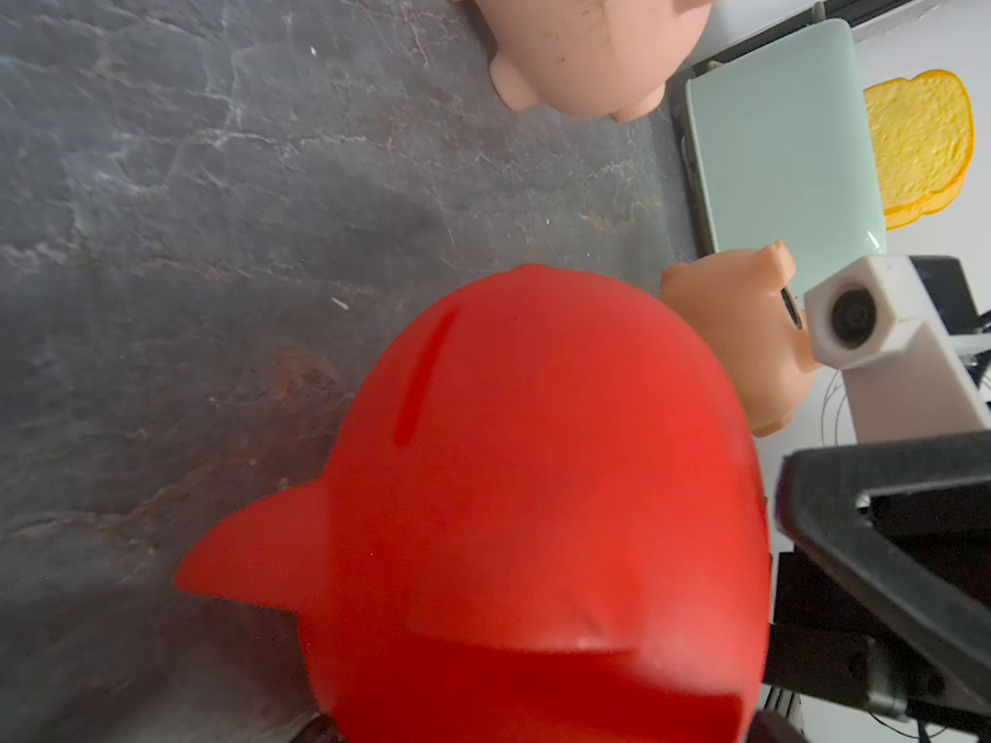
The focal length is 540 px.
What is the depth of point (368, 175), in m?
0.172
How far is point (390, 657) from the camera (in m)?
0.075
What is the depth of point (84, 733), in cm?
9.3
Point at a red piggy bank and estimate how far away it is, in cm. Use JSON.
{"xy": [513, 563], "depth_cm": 7.2}
